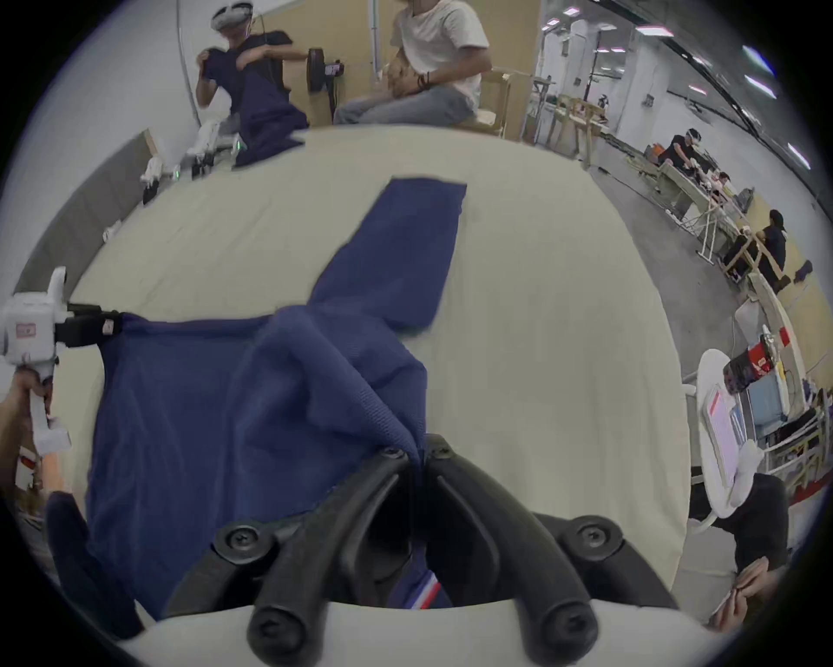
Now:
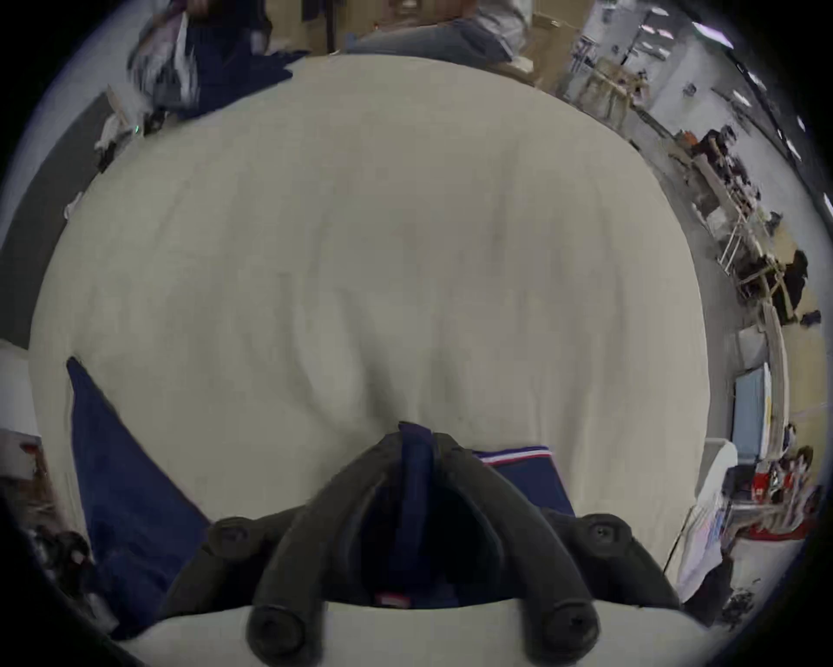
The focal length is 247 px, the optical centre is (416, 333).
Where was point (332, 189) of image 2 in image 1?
[374, 192]
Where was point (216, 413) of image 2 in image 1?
[310, 274]
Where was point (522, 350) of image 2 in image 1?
[479, 239]
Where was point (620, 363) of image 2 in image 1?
[546, 249]
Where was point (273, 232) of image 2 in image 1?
[345, 208]
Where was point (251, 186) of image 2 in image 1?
[324, 192]
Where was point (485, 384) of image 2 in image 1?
[461, 250]
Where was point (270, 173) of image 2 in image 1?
[334, 187]
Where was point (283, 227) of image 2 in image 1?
[351, 206]
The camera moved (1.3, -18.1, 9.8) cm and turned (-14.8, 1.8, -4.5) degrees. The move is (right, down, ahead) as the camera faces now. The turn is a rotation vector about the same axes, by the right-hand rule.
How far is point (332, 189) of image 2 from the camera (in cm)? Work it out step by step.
Match in image 1: (374, 192)
Lens distortion: too large to triangulate
Estimated depth ~ 16.3 cm
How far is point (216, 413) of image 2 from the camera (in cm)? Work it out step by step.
Match in image 1: (310, 274)
Lens distortion: too large to triangulate
Estimated depth ~ 11.6 cm
